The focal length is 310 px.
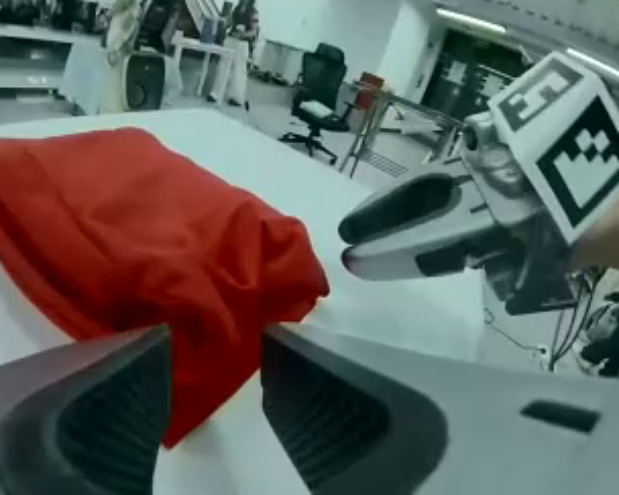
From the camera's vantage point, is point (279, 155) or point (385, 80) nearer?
point (279, 155)

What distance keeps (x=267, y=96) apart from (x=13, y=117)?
3.800 m

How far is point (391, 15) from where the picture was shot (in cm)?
422.6

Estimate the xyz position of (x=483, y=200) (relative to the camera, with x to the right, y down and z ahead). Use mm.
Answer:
(111, -25, 194)

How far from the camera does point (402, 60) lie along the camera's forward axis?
16.294 ft

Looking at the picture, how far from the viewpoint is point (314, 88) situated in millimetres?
2918

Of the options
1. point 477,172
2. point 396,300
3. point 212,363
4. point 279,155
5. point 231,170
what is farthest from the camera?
point 279,155

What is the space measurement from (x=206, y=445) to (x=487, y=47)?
7.352 metres

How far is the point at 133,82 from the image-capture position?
4.765ft

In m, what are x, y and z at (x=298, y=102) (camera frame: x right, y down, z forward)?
(-0.059, -1.408, 2.837)

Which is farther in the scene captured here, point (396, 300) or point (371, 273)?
point (396, 300)

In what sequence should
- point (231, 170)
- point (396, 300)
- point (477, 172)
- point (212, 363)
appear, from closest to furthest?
point (212, 363) < point (477, 172) < point (396, 300) < point (231, 170)

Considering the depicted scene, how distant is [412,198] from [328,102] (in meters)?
3.137

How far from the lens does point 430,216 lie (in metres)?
0.209

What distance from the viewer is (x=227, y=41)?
319.1 cm

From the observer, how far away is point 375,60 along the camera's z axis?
15.282 ft

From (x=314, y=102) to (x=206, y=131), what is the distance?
8.815 ft

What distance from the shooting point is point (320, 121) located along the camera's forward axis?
279.5 cm

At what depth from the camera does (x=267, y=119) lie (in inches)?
146.95

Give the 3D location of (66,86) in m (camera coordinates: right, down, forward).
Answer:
(-1.824, -1.195, 1.634)

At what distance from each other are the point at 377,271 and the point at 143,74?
1923 mm

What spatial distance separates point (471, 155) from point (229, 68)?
394.2cm

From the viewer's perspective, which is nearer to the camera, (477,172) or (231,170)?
(477,172)
